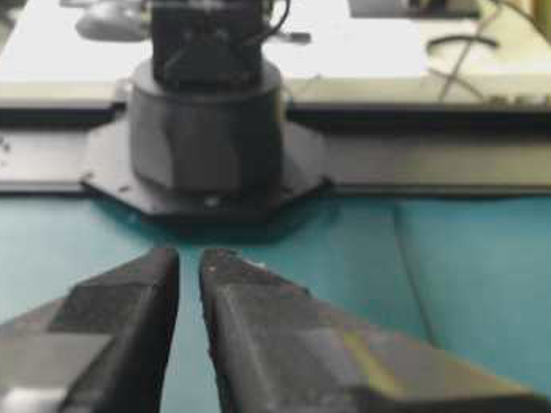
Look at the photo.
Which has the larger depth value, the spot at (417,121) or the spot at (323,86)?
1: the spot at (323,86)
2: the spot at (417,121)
1: the spot at (323,86)
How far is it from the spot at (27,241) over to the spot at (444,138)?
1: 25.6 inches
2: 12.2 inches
2: 12.2 inches
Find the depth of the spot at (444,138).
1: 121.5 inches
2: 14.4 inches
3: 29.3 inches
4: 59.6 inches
3: 29.3 inches
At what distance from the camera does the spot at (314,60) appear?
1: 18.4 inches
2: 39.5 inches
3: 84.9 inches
2: 39.5 inches
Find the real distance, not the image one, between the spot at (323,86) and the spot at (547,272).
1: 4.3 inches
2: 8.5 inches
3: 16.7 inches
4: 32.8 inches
3: 16.7 inches
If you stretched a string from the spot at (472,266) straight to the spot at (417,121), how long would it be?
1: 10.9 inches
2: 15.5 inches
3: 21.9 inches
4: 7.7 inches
4: 7.7 inches
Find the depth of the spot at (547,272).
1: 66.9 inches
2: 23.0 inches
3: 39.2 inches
2: 23.0 inches
